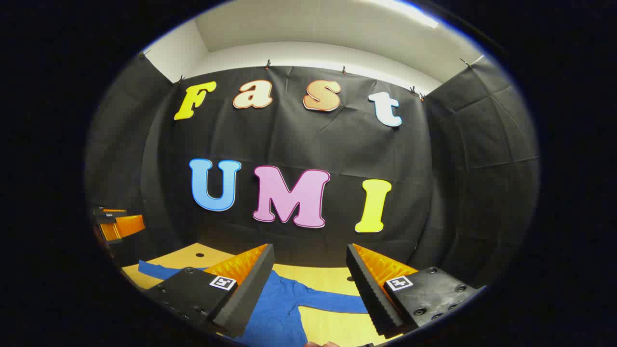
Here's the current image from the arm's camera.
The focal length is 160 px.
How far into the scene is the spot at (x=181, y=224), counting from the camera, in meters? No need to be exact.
~0.70 meters.
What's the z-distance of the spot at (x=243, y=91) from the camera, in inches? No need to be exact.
~27 inches.
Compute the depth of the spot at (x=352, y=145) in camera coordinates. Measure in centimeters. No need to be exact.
~70 centimeters.
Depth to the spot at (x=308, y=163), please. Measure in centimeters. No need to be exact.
~70 centimeters.
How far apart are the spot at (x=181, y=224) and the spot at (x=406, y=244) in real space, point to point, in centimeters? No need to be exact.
~141 centimeters.
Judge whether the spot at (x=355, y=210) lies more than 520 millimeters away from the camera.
Yes.
